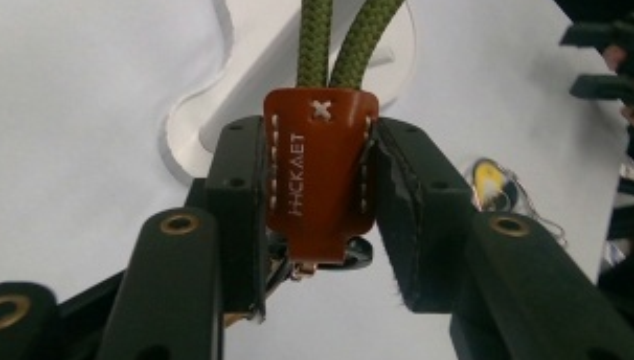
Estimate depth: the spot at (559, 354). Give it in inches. 2.1 in
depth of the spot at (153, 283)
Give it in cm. 6.0 cm
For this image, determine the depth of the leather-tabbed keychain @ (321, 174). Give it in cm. 9.5 cm
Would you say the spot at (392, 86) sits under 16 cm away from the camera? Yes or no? no
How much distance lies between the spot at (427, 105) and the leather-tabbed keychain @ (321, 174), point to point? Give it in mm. 299 mm
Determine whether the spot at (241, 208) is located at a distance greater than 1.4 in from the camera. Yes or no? yes
